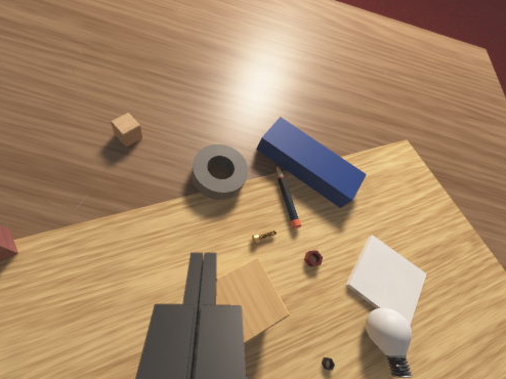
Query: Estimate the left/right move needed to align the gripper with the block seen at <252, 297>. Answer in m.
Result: Right by 0.034 meters
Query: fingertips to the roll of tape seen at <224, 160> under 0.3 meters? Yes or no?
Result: Yes
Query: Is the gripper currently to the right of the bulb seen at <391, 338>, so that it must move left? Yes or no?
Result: No
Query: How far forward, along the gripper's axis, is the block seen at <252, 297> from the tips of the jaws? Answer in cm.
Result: Approx. 3.2 centimeters
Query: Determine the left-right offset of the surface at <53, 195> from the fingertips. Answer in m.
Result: Left by 0.169 meters
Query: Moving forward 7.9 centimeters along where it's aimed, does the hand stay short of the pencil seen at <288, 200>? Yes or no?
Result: Yes
